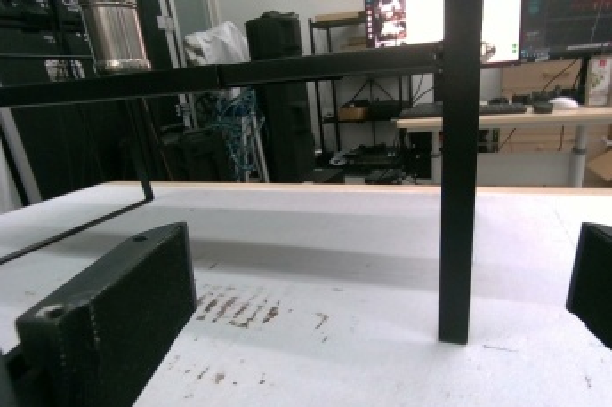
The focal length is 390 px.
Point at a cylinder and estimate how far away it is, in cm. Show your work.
Position in the image: (127, 47)
Opposite edges: (89, 41), (139, 29)
Size in the image = sqrt((139 - 89)**2 + (41 - 29)**2) = 51 px
Physical size ~ 3.8 cm
Distance = focal length * physical size / size in the image = 390 * 3.8 / 51 = 29.1 cm
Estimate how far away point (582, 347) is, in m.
0.191
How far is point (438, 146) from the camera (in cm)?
168.9
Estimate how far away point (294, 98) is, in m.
2.474
